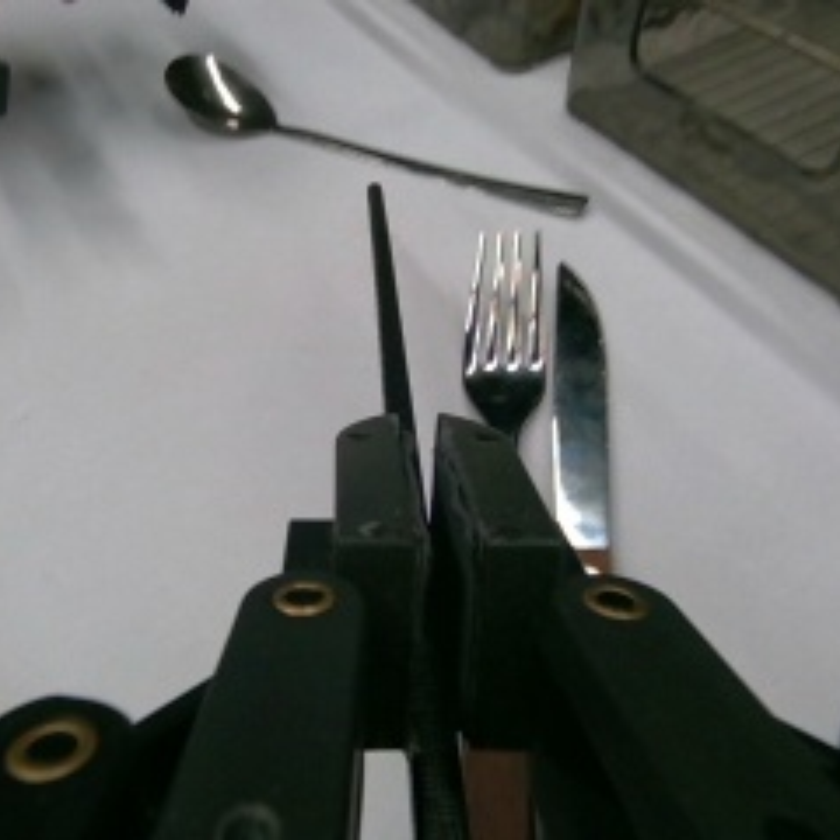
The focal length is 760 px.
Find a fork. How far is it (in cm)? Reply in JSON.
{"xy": [502, 327], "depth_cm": 23.6}
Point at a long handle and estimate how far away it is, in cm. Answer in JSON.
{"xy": [558, 201], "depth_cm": 26.9}
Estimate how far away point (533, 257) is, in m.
0.256
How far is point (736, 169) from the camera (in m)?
0.242
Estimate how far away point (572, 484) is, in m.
0.197
